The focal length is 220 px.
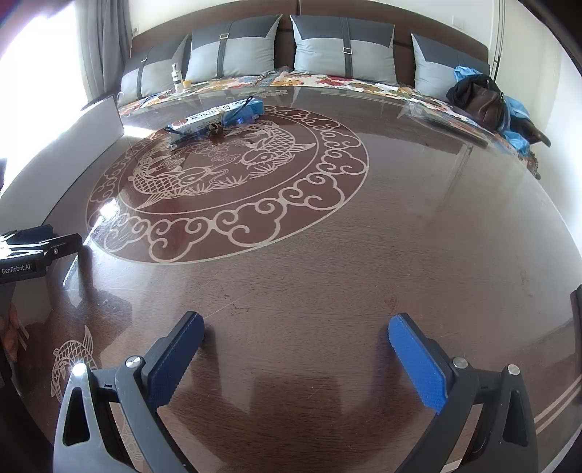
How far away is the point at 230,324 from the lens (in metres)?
0.112

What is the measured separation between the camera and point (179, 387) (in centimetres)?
8.9

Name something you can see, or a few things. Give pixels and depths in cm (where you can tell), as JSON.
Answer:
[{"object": "dark bag", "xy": [480, 96]}, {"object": "small bottle", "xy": [177, 76], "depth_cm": 75.5}, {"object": "box", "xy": [219, 113], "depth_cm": 25.1}, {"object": "sofa", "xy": [291, 78], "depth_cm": 78.9}]

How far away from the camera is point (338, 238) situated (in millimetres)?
147

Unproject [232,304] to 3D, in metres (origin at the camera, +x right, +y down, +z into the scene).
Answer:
(-0.035, 0.031, 0.119)

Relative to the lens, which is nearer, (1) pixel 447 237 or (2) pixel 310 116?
(1) pixel 447 237

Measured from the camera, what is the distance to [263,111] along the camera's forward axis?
12.08 inches

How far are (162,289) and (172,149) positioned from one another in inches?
8.21

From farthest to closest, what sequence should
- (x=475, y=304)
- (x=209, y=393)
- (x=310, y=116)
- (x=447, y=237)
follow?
(x=310, y=116) → (x=447, y=237) → (x=475, y=304) → (x=209, y=393)

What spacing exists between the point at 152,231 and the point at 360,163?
0.200 metres

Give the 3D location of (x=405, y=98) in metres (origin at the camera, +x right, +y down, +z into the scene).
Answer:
(0.459, -0.628, 0.691)

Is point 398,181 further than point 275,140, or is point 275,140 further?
point 275,140

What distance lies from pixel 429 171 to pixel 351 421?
0.242 meters

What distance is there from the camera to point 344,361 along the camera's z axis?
0.330ft

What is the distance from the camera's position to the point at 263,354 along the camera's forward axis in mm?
103

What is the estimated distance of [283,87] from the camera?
1.413ft

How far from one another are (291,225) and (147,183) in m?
0.170

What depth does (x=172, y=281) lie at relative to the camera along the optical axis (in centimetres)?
12.7
